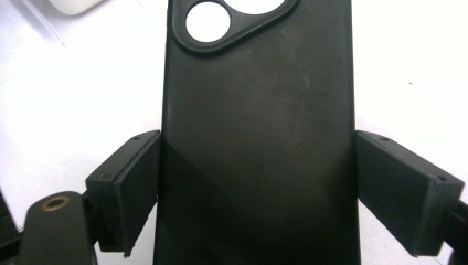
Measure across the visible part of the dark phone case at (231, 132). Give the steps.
Real size ≈ 6.5 cm
Edge pixels: (162, 132), (353, 132)
Apparent size = 353 − 162 = 191 px
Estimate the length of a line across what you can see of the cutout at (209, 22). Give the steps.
Real size ≈ 1.6 cm
Edge pixels: (185, 22), (230, 22)
Apparent size = 230 − 185 = 45 px
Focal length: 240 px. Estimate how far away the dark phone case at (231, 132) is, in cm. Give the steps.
Depth = focal length × real size / apparent size = 240 × 6.5 / 191 = 8.2 cm
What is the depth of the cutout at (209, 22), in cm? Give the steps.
Depth = focal length × real size / apparent size = 240 × 1.6 / 45 = 8.5 cm
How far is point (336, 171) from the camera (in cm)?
8.0
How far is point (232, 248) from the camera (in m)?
0.08
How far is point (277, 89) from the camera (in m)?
0.08
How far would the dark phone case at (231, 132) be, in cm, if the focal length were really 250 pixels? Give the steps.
Depth = focal length × real size / apparent size = 250 × 6.5 / 191 = 8.5 cm
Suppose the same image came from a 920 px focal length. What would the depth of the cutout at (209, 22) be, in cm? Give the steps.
Depth = focal length × real size / apparent size = 920 × 1.6 / 45 = 32.7 cm
